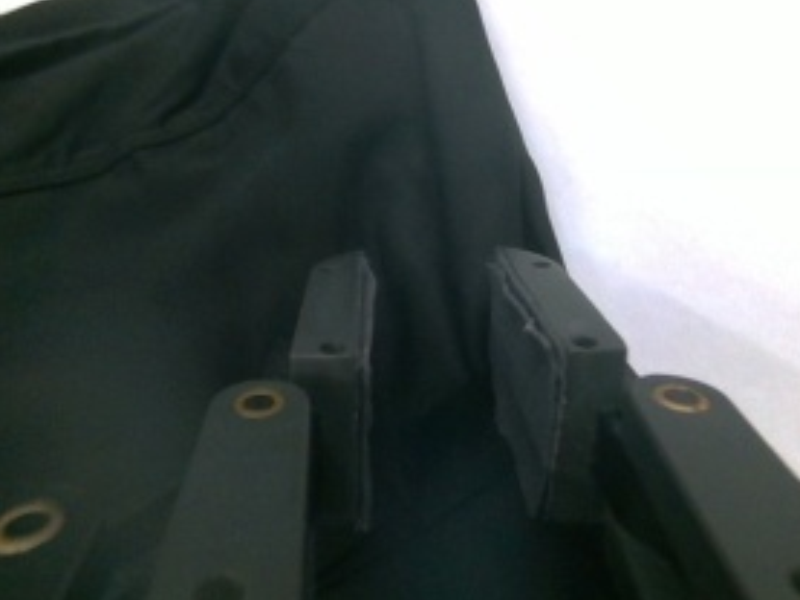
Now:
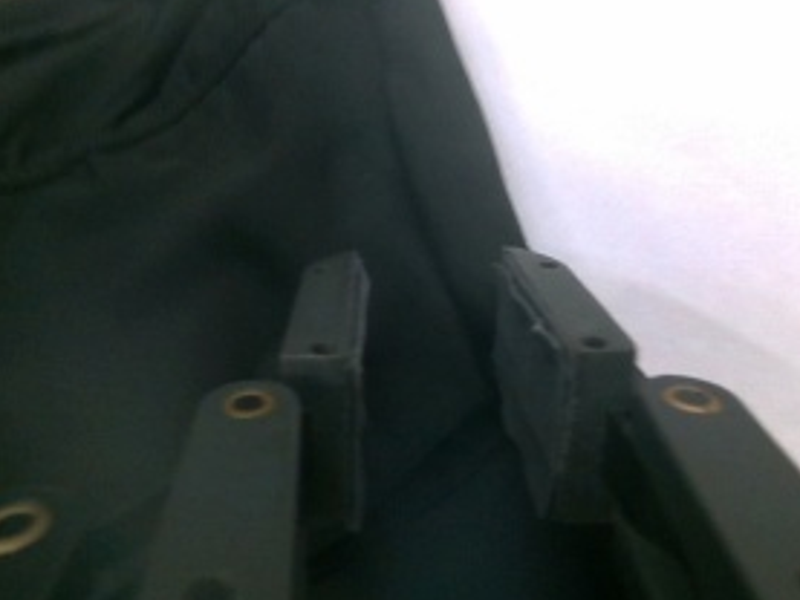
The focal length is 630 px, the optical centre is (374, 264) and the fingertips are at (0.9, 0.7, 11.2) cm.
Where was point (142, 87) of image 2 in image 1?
[187, 85]
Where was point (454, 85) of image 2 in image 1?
[486, 81]
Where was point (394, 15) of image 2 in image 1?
[431, 10]
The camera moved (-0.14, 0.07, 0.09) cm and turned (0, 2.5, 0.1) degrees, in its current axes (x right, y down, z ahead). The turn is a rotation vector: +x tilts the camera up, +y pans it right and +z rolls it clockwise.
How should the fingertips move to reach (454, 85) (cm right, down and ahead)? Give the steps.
In image 1: (486, 81)
Lens distortion: small
Corrected for the turn = (486, 81) rotated by (0, -2.5, -0.1) degrees = (458, 82)
Shift in x = 458 − 454 = 4 px, too small to triangulate
Depth ≈ 14.1 cm
Right of the camera = (x − centre x) × depth ÷ focal length = (454 − 374) × 14.1 ÷ 630 = 1.8 cm
Down from the camera = (y − centre y) × depth ÷ focal length = (85 − 264) × 14.1 ÷ 630 = -4.0 cm
From the fingertips = (right, down, depth) − fingertips = (1.8, -4.0, 14.1) − (0.9, 0.7, 11.2) = (0.9, -4.7, 2.9) cm
Between the fingers? no
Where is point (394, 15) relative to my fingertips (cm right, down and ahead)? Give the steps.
In image 1: (431, 10)
Lens distortion: small
Corrected for the turn = (431, 10) rotated by (0, -2.5, -0.1) degrees = (403, 11)
Shift in x = 403 − 394 = 9 px, too small to triangulate
Depth ≈ 15.8 cm
Right of the camera = (x − centre x) × depth ÷ focal length = (394 − 374) × 15.8 ÷ 630 = 0.5 cm
Down from the camera = (y − centre y) × depth ÷ focal length = (15 − 264) × 15.8 ÷ 630 = -6.2 cm
From the fingertips = (right, down, depth) − fingertips = (0.5, -6.2, 15.8) − (0.9, 0.7, 11.2) = (-0.4, -6.9, 4.6) cm
Between the fingers? no
